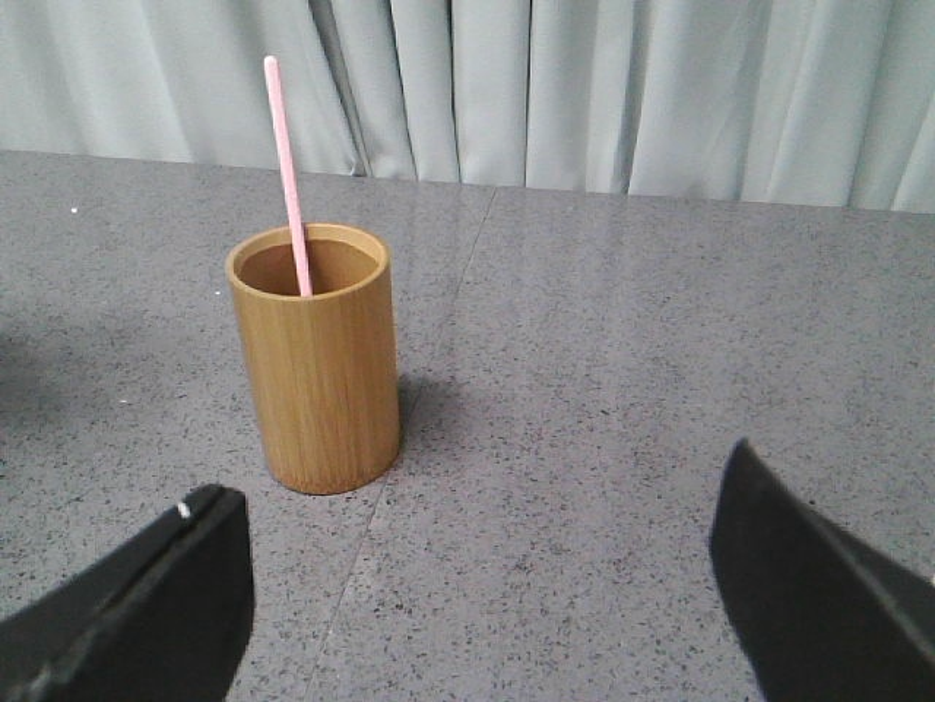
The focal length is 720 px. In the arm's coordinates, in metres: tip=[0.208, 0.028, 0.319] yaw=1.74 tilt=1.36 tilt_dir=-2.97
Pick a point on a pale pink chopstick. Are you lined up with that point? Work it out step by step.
Pale pink chopstick: at (273, 84)
Where the gripper would land if lowered vertically: below the image
Offset right in the image ~ -0.095 m
Offset up in the image ~ 0.280 m
Image right, in the arm's axes = (cos(yaw), sin(yaw)) = (cos(1.74), sin(1.74)) = (-0.168, 0.986)
Image up, in the arm's axes = (-sin(yaw), cos(yaw)) = (-0.986, -0.168)
Move = offset right * image right + offset up * image up = -0.095 * (-0.168, 0.986) + 0.280 * (-0.986, -0.168) = (-0.260, -0.141) m
New position = tip + move = (0.208, 0.028) + (-0.260, -0.141) = (-0.052, -0.113) m
Length of the move = sqrt((-0.260)**2 + (-0.141)**2) = 0.296 m
Lined up (within 0.02 m)? 0.296 >= 0.02, so no
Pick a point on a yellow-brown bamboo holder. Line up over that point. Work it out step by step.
Yellow-brown bamboo holder: at (319, 351)
Where the gripper would land if lowered vertically: below the image
Offset right in the image ~ -0.078 m
Offset up in the image ~ 0.208 m
Image right, in the arm's axes = (cos(yaw), sin(yaw)) = (cos(1.74), sin(1.74)) = (-0.168, 0.986)
Image up, in the arm's axes = (-sin(yaw), cos(yaw)) = (-0.986, -0.168)
Move = offset right * image right + offset up * image up = -0.078 * (-0.168, 0.986) + 0.208 * (-0.986, -0.168) = (-0.192, -0.112) m
New position = tip + move = (0.208, 0.028) + (-0.192, -0.112) = (0.016, -0.084) m
Length of the move = sqrt((-0.192)**2 + (-0.112)**2) = 0.222 m
Already lined up (within 0.02 m)? 0.222 >= 0.02, so no
